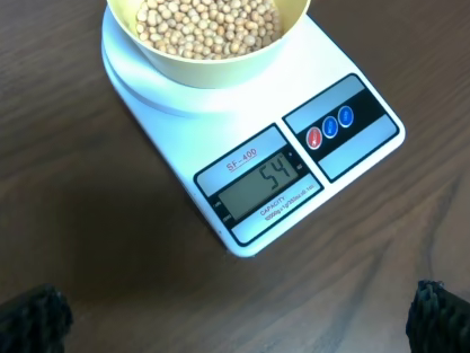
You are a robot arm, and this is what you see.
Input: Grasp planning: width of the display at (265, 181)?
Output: 20 mm
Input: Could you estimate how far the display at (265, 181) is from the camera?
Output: 238 mm
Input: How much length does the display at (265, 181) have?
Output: 51 mm
